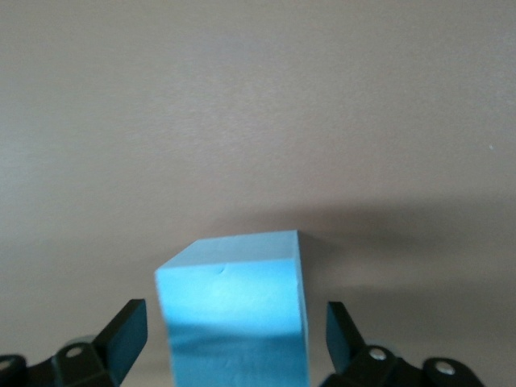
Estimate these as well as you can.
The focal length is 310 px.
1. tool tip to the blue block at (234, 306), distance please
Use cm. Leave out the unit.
3.9
